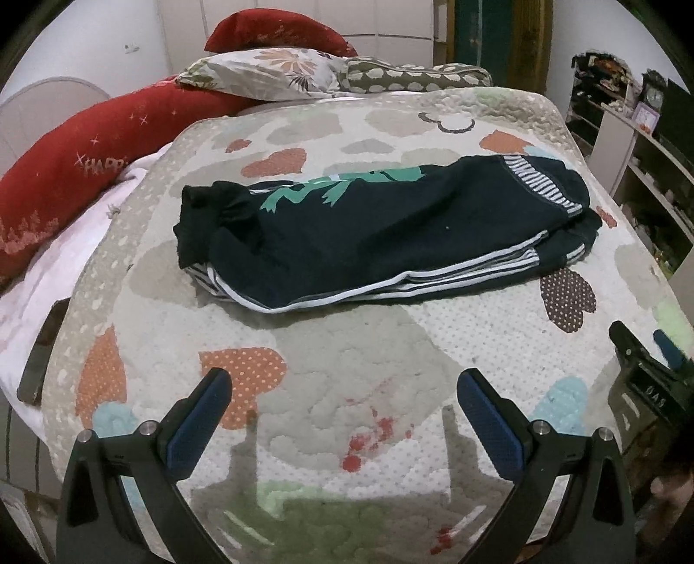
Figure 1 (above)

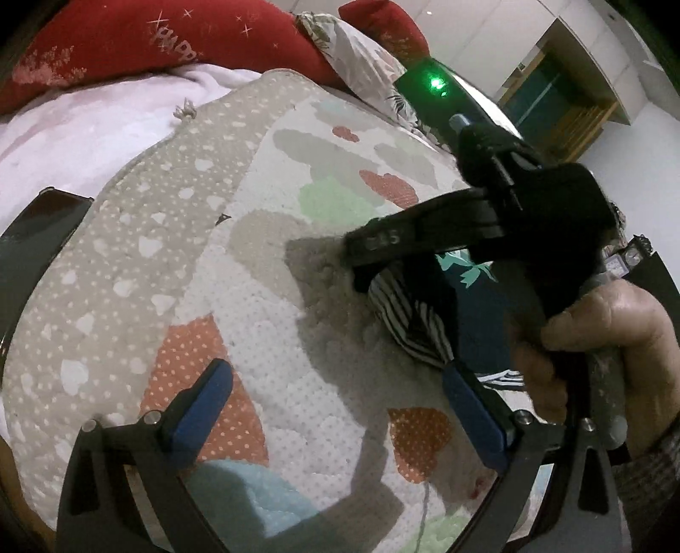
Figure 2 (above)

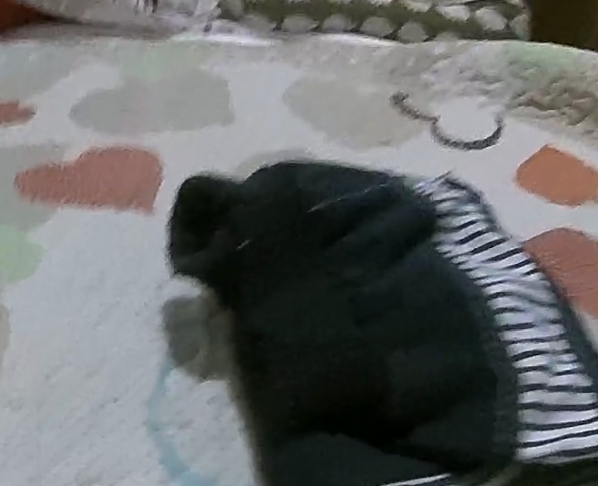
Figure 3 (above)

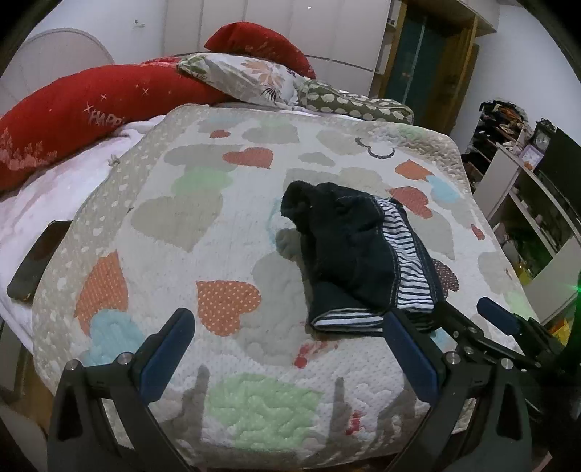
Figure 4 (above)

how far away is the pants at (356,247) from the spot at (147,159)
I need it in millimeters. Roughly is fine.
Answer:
About 387 millimeters
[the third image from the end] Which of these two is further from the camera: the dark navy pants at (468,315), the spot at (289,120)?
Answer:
The spot at (289,120)
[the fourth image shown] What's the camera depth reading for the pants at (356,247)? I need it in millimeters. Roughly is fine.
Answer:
About 188 millimeters
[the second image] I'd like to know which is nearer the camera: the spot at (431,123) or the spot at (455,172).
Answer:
The spot at (431,123)
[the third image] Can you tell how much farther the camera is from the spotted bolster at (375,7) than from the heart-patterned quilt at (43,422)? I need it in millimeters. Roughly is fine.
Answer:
About 500 millimeters
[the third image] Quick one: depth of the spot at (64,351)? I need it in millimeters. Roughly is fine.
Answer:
About 203 millimeters
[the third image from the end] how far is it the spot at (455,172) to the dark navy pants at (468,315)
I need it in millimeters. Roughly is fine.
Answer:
About 440 millimeters
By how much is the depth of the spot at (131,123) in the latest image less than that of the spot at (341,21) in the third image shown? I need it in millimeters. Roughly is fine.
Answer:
224 millimeters
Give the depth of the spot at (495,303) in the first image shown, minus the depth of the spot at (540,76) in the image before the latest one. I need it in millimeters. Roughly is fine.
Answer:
-374 millimeters
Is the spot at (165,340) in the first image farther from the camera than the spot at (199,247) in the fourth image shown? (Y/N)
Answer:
N
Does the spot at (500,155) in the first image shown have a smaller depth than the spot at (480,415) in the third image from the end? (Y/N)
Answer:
N
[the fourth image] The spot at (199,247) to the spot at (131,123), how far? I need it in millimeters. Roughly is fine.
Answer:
About 540 millimeters
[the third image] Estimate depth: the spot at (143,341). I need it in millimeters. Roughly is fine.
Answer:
About 215 millimeters
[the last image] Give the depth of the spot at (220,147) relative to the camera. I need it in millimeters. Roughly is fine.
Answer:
About 389 millimeters
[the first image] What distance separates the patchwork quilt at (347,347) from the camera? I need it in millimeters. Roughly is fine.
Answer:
About 157 millimeters
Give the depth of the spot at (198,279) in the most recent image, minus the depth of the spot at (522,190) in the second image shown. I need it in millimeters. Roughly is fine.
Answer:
126 millimeters
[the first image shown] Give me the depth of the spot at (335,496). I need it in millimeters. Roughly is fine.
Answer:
About 108 millimeters
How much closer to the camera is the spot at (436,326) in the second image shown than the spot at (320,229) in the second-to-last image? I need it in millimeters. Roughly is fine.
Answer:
59 millimeters
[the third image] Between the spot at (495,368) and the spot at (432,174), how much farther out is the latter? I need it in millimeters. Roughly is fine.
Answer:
About 216 millimeters
